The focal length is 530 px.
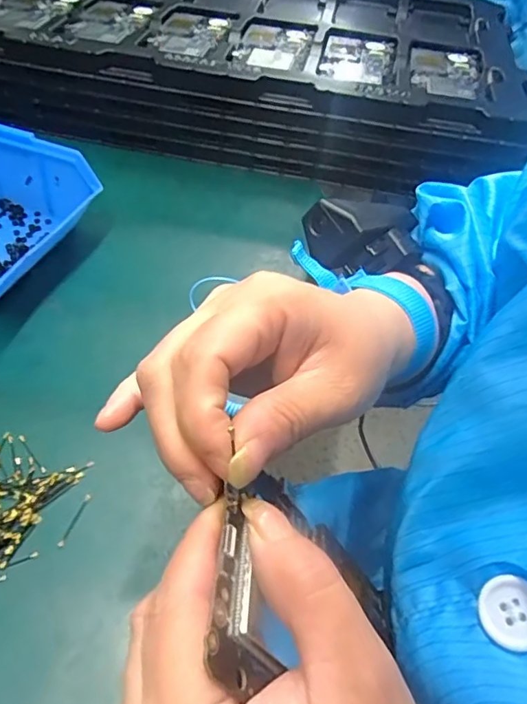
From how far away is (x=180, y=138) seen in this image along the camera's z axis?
471 millimetres

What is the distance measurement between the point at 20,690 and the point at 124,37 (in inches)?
19.57

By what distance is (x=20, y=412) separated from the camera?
30.4 cm

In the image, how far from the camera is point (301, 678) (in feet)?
0.452

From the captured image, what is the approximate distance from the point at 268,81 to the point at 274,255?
0.159 meters

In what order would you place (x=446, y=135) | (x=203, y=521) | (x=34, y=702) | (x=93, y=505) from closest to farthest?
(x=203, y=521) → (x=34, y=702) → (x=93, y=505) → (x=446, y=135)

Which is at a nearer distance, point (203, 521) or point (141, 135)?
point (203, 521)

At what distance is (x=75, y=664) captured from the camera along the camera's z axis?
23.6cm

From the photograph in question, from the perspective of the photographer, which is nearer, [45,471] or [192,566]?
[192,566]

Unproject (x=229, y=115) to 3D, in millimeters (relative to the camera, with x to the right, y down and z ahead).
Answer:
(-31, -208, 445)

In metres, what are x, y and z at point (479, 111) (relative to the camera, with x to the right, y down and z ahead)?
(0.176, -0.197, 0.420)

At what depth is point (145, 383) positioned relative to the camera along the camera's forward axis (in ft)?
0.539

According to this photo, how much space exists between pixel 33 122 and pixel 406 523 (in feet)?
1.540

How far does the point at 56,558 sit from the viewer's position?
10.21 inches

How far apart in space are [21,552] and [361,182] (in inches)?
15.01

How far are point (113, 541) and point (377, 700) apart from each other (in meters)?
0.170

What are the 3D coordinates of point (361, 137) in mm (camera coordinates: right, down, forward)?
(83, -184, 441)

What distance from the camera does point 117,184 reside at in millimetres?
443

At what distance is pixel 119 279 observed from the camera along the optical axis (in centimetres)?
38.4

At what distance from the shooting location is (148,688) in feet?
0.422

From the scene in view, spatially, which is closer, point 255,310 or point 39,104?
point 255,310

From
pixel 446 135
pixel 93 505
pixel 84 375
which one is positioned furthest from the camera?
pixel 446 135

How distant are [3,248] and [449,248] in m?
0.307
